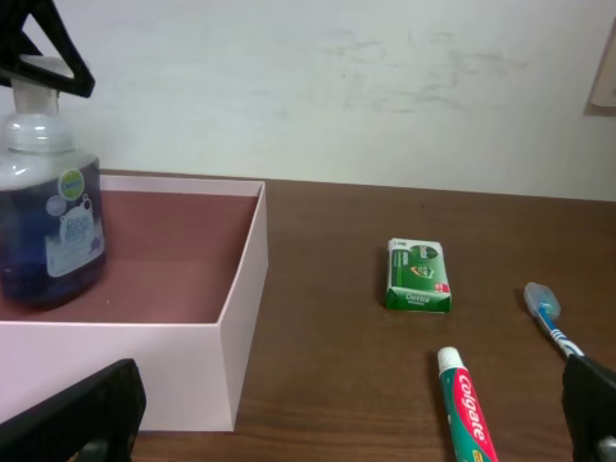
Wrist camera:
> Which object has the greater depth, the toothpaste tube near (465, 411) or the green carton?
green carton
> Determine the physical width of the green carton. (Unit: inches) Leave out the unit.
2.0
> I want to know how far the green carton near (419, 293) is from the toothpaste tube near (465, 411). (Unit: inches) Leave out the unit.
4.6
